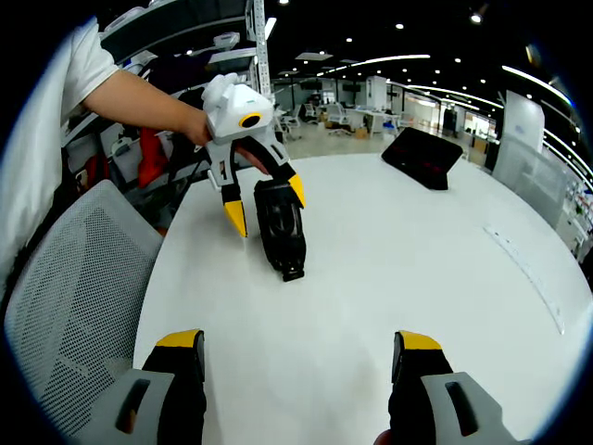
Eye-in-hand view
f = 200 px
From where the picture was taken, pixel (260, 282) is about 21.2 centimeters away.
The distance from the camera to the tape measure at (280, 225) is 19.7 centimeters.
Of pixel (467, 235) and pixel (313, 118), the one farther from the camera is pixel (313, 118).
As for pixel (171, 237) and pixel (286, 261), the farther away is pixel (171, 237).
The Euclidean distance from the tape measure at (280, 225) to pixel (313, 118) measures 528.5 centimeters.
The front-to-back separation from pixel (317, 188) back to pixel (312, 110) is 404.4 centimeters.
A straight line from pixel (260, 282) to pixel (317, 188) would be 23.6 centimeters long.
